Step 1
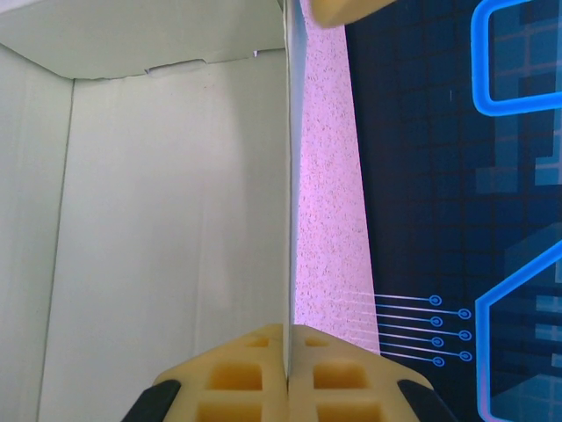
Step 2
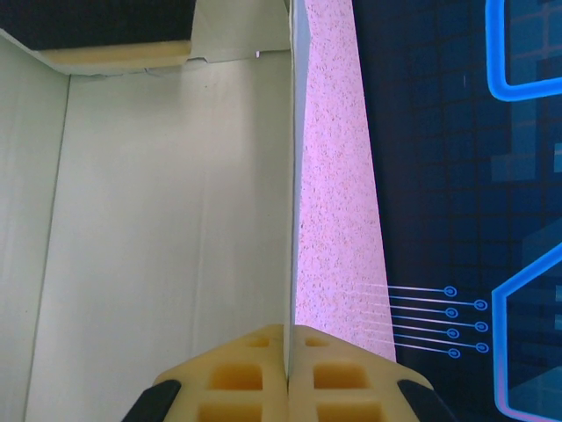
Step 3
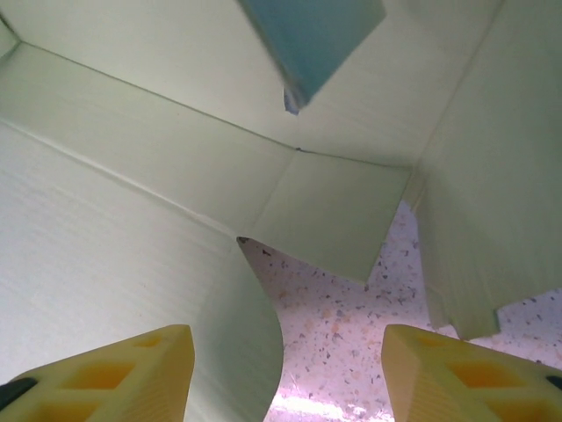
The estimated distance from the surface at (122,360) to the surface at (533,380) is 8.0 centimeters.
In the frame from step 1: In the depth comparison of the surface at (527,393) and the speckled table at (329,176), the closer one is the speckled table at (329,176).
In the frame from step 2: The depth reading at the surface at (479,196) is 44.7 centimeters.
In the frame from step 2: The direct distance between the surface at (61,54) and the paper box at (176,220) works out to 7.5 centimeters.
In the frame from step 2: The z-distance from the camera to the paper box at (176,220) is 14.3 centimeters.
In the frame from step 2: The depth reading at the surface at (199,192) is 14.6 centimeters.
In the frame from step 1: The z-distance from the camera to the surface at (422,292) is 52.2 centimeters.
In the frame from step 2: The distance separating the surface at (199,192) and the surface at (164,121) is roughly 3.6 centimeters.
